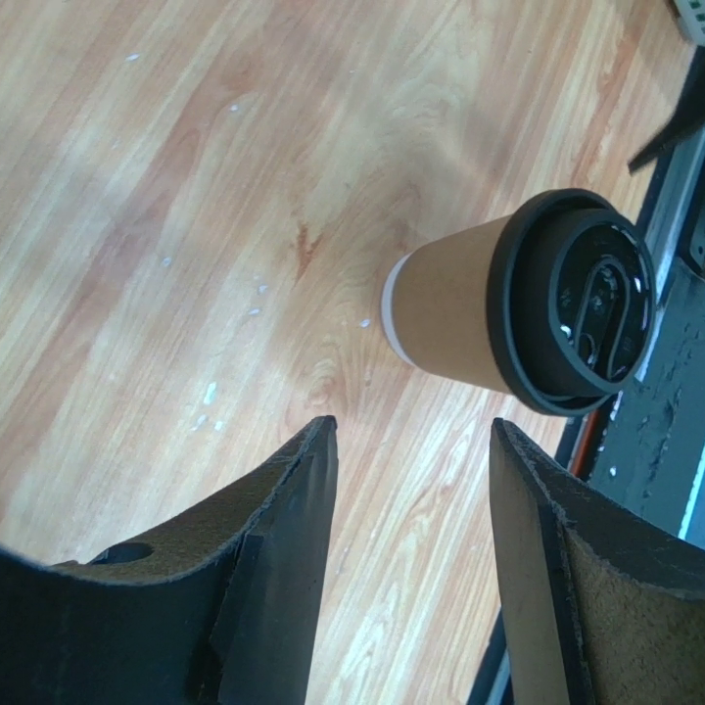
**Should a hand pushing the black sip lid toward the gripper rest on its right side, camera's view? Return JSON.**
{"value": "yes"}

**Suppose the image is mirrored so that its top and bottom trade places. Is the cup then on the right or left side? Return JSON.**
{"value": "right"}

